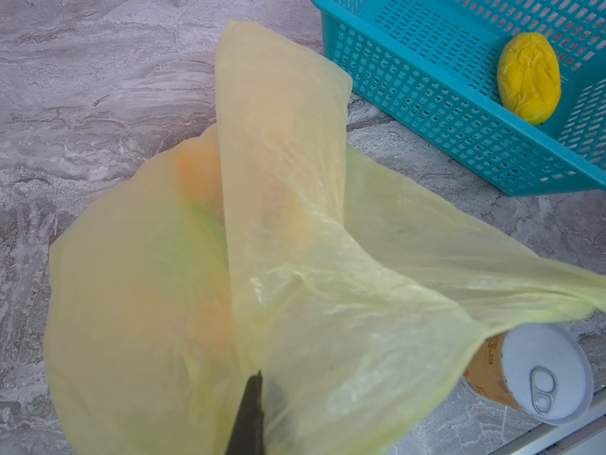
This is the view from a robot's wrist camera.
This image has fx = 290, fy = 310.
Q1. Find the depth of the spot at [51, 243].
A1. 27.6cm from the camera.

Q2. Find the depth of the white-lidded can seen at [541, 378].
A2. 26.5cm from the camera.

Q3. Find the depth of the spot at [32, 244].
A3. 27.2cm from the camera.

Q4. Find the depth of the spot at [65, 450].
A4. 23.5cm from the camera.

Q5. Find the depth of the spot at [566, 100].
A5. 42.3cm from the camera.

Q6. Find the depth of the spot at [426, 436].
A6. 29.4cm from the camera.

